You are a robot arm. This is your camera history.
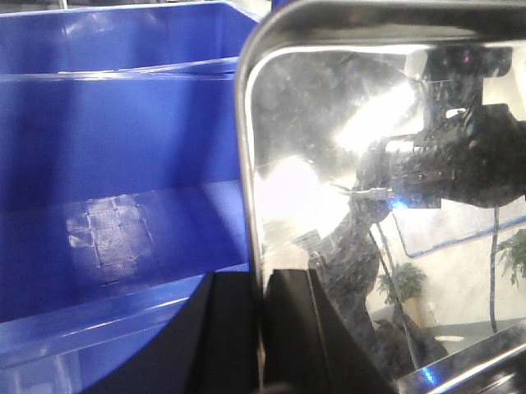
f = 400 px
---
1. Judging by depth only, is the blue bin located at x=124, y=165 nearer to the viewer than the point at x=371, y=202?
No
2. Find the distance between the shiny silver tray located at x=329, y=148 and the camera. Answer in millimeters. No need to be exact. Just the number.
154
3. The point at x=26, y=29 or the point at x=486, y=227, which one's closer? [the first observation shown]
point at x=486, y=227
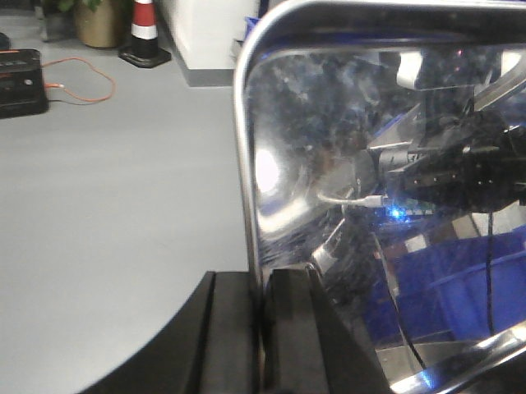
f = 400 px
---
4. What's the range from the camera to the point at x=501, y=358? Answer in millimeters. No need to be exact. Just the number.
259
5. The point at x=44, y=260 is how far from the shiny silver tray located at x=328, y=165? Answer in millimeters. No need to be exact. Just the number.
1421
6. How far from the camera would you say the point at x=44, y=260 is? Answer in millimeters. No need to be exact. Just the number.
1365
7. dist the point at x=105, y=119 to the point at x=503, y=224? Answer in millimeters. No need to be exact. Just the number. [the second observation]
1994
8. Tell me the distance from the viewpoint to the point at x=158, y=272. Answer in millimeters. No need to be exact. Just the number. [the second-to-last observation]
455
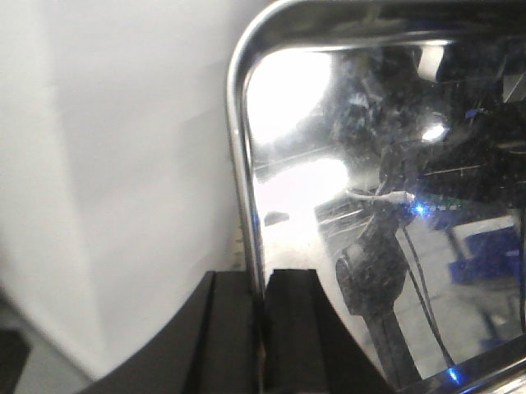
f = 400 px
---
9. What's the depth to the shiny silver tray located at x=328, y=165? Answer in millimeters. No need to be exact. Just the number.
165
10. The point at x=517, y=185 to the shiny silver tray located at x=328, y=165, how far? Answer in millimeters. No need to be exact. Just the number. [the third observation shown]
99
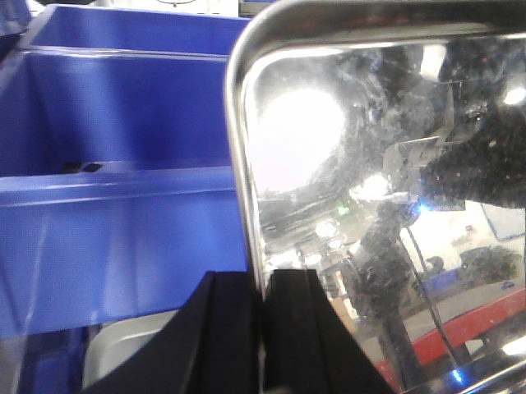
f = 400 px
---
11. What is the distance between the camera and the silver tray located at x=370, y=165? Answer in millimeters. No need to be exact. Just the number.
171
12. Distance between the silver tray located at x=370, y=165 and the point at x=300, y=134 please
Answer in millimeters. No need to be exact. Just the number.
35
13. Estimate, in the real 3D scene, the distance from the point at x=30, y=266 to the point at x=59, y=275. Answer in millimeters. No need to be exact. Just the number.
27
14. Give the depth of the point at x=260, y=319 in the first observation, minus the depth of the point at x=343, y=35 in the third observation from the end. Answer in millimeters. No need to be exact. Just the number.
-68
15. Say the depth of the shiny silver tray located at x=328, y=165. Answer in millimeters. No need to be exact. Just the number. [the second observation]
175
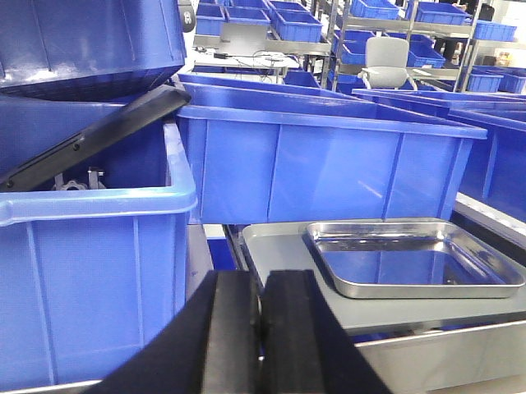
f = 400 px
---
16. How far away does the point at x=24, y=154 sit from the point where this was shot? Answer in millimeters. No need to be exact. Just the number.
675
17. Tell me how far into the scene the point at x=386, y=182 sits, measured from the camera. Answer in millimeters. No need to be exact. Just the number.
651
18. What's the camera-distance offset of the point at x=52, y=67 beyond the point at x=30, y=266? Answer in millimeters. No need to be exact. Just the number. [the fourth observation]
204
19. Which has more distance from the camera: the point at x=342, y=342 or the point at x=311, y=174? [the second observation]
point at x=311, y=174
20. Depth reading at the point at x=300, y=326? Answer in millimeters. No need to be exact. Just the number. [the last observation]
86
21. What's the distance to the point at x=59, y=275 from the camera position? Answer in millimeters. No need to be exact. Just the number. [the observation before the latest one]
345
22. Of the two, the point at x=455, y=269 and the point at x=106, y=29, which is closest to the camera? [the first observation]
point at x=455, y=269
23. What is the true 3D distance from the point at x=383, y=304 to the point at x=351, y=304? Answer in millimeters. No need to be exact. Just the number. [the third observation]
15
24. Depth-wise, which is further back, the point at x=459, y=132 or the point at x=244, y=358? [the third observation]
point at x=459, y=132
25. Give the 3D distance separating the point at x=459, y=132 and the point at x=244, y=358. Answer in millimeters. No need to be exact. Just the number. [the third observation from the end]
149
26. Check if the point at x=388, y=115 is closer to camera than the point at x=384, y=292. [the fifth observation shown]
No
